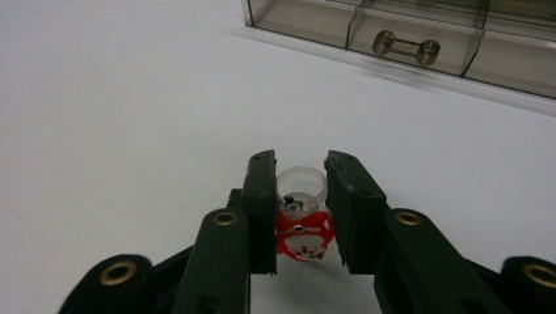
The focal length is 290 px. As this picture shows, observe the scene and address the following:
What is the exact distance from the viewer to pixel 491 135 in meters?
0.142

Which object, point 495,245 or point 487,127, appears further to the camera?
point 487,127

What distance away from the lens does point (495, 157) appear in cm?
13.5

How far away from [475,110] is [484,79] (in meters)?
0.024

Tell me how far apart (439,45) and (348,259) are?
0.452 feet

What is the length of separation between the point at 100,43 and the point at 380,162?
8.61 inches

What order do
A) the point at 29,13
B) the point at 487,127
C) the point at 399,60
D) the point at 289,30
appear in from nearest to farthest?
1. the point at 487,127
2. the point at 399,60
3. the point at 289,30
4. the point at 29,13

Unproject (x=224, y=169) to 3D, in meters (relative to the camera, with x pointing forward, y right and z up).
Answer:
(0.142, -0.026, -0.006)

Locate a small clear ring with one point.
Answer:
[299,183]

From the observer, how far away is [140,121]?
16.4 centimetres

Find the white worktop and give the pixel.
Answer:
(112, 110)

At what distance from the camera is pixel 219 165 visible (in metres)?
0.143

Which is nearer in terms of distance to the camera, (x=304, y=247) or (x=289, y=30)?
(x=304, y=247)

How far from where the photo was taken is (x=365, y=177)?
0.083m

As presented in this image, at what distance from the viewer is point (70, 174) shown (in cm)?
14.6

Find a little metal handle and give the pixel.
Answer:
[405,45]

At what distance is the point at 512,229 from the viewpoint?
0.115 metres

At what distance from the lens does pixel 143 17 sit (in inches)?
9.14

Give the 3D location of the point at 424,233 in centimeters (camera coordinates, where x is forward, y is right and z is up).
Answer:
(6.5, 3.4, -1.8)

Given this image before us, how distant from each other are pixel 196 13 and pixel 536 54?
0.734 feet
